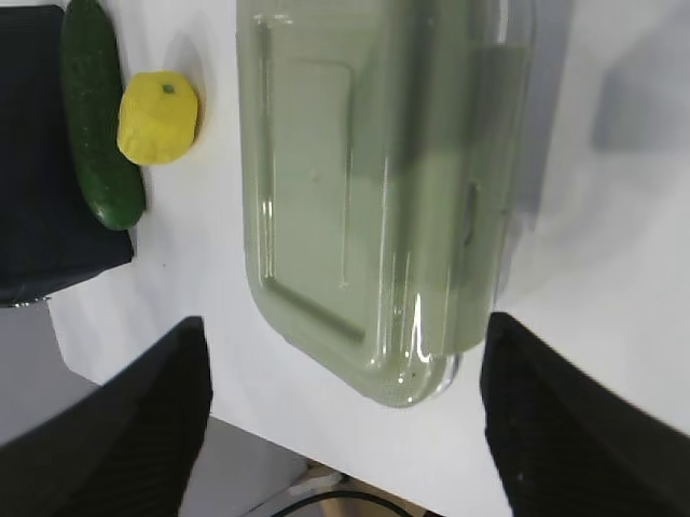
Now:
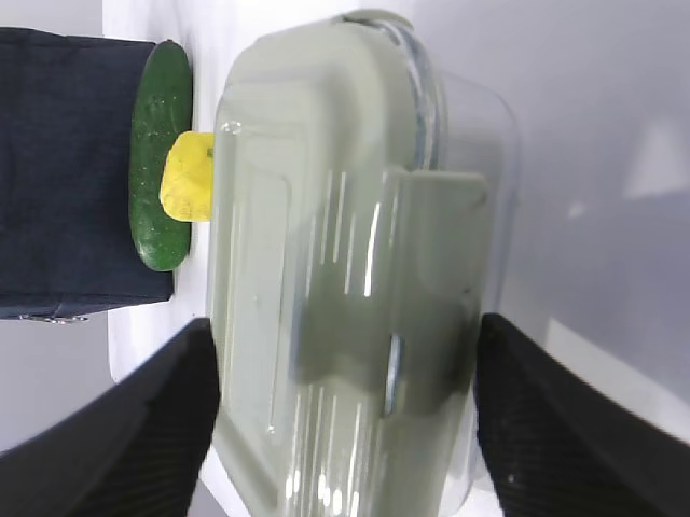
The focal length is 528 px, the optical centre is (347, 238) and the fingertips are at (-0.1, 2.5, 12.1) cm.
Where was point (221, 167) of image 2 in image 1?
[248, 64]
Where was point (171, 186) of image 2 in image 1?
[133, 128]
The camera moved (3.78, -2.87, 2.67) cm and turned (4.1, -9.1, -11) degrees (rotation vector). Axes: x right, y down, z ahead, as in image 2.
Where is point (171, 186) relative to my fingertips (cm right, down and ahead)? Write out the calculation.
Same point in image 1: (133, 128)
Lens distortion: small
Corrected for the turn = (133, 128) rotated by (-4.1, 9.1, 11) degrees = (247, 142)
Parallax in x = 247 - 171 = 76 px
Pixels from centre = 247 - 347 = -100 px
Depth = (focal length * move right - pixels from centre * move ahead) / parallax = (528 * 3.78 - (-100) * 2.67) / 76 = (1995.84 - (-267)) / 76 = 2262.84 / 76 = 29.8 cm
Right of the camera = (x - centre x) * depth / focal length = (171 - 347) * 29.8 / 528 = -9.9 cm
Down from the camera = (y - centre y) * depth / focal length = (186 - 238) * 29.8 / 528 = -2.9 cm
Offset = (right, down, depth) - fingertips = (-9.9, -2.9, 29.8) - (-0.1, 2.5, 12.1) = (-9.8, -5.4, 17.7) cm
Would closing now pinch that exact spot? no
